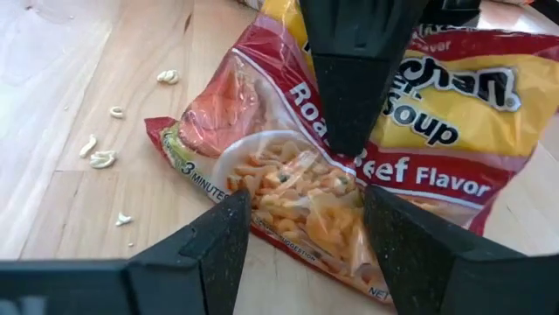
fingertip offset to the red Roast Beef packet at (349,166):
0.014 metres right, then 0.017 metres up, then 0.002 metres back.
